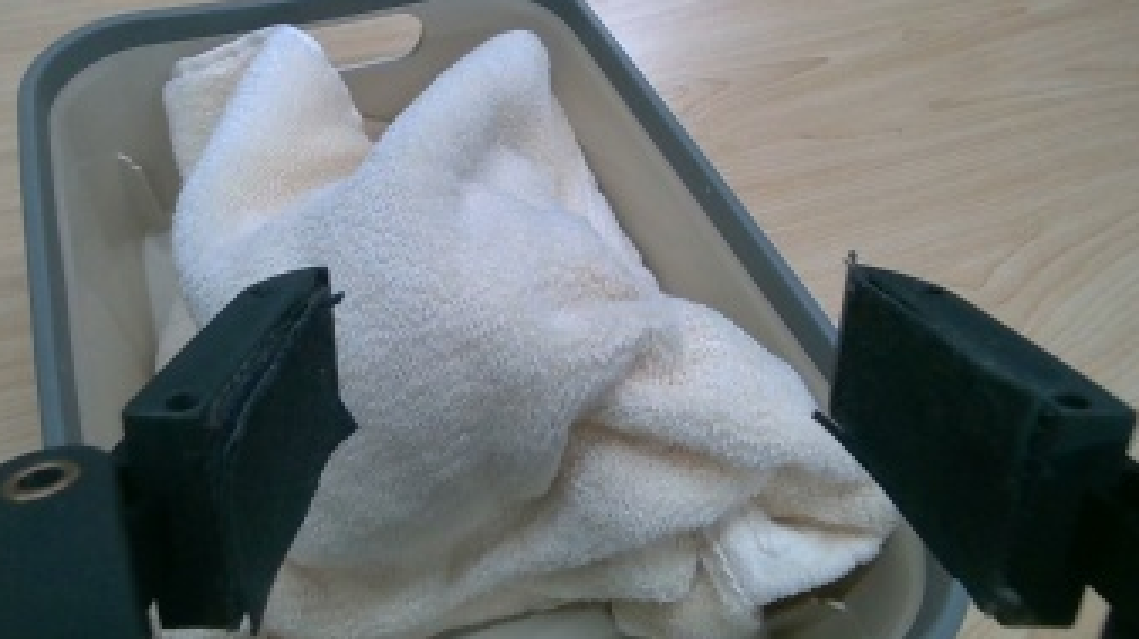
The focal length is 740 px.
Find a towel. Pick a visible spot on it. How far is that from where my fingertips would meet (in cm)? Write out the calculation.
Where the fingertips would meet: pixel (573, 319), depth ≈ 11.4 cm
Towel: pixel (471, 255), depth ≈ 16.6 cm
Ahead = object depth - fingertip depth = 16.6 - 11.4 = 5.2 cm
Right of the fingertips ≈ -1.8 cm
Down from the fingertips ≈ -1.1 cm
Distance = √(ahead² + right² + down²) = √(5.2² + (-1.8)² + (-1.1)²) = 5.6 cm
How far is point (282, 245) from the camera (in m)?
0.18
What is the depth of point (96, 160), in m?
0.26
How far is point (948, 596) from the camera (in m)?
0.16
